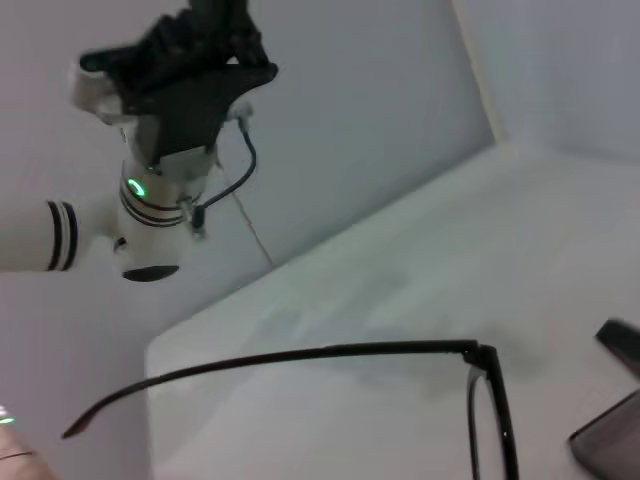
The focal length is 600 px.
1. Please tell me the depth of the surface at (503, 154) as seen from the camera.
The depth is 82.5 cm.
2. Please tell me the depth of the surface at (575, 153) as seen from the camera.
The depth is 74.2 cm.
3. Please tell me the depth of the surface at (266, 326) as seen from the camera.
The depth is 68.5 cm.
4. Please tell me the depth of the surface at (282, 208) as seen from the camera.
The depth is 84.5 cm.
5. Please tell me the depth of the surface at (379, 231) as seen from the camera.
The depth is 77.3 cm.
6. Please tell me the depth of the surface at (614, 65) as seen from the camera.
The depth is 64.1 cm.
